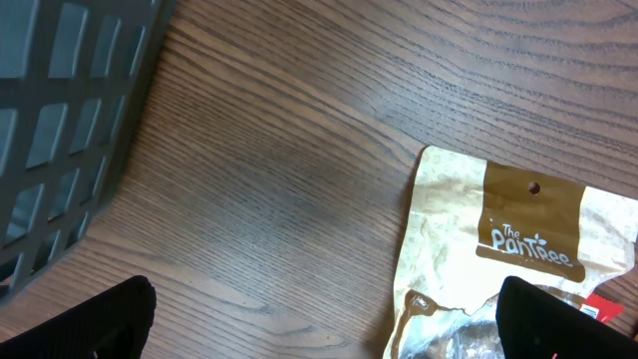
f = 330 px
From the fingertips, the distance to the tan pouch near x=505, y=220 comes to 16 centimeters.
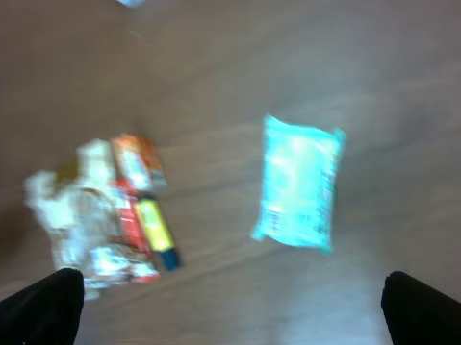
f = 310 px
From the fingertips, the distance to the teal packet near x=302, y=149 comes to 22 centimeters.
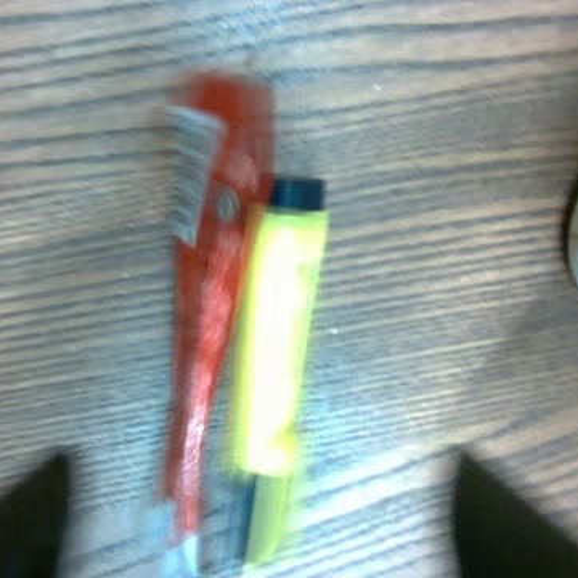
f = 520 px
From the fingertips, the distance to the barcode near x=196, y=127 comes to 9 centimeters.
